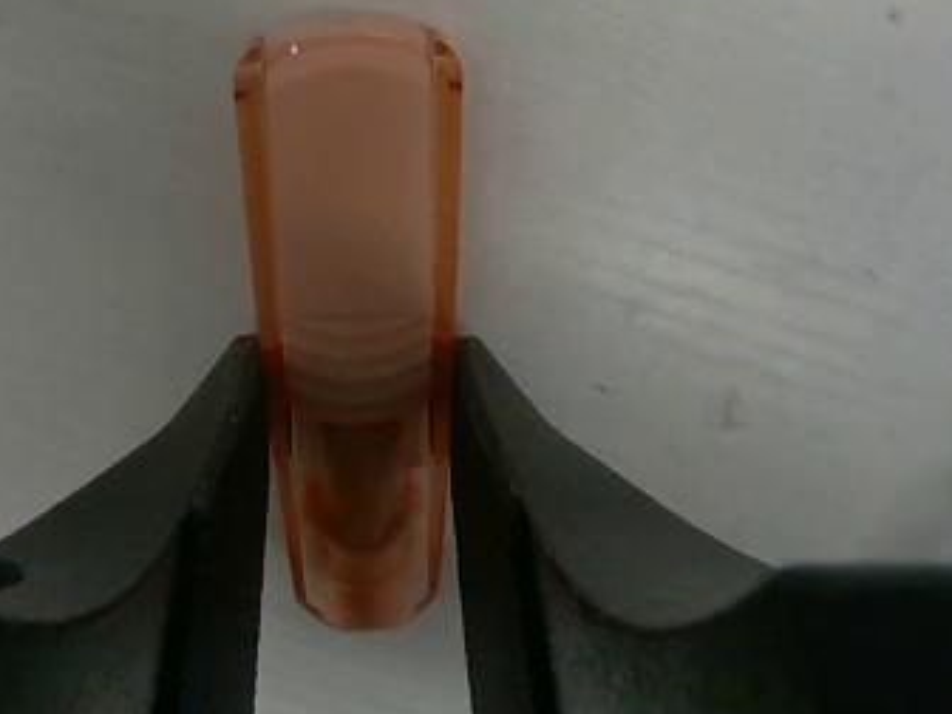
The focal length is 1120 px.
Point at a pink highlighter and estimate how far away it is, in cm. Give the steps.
Position in the image: (347, 97)
Edges: (259, 321), (454, 321)
Size in the image = 454 - 259 = 195 px
Real size ≈ 2.4 cm
Depth = focal length · real size / size in the image = 1120 · 2.4 / 195 = 13.8 cm
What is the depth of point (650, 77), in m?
0.135
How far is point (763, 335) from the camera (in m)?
0.145
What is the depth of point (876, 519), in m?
0.154
